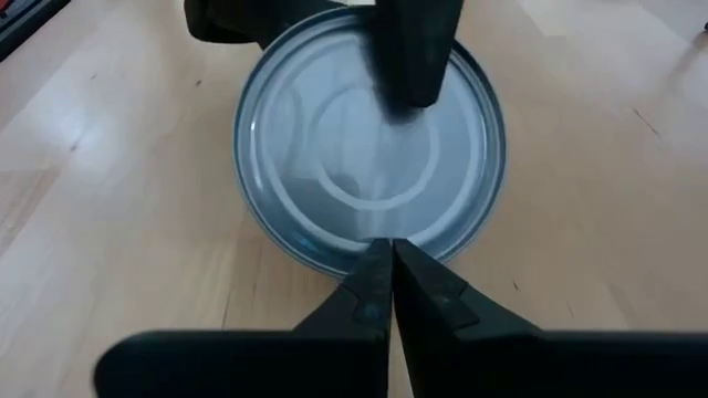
Estimate the camera's range to the surface at (204, 320). Report lengths in inches. A rough figure will do. 5
Need to know how much deeper the surface at (208, 129) is than the surface at (336, 305). Report lengths in inches. A rough figure will do. 5
Quick one: the surface at (444, 286) or the surface at (498, 265), which is farther out from the camera? surface at (498, 265)
i need the depth for the surface at (117, 163)
Report lengths in inches. A rough figure will do. 7
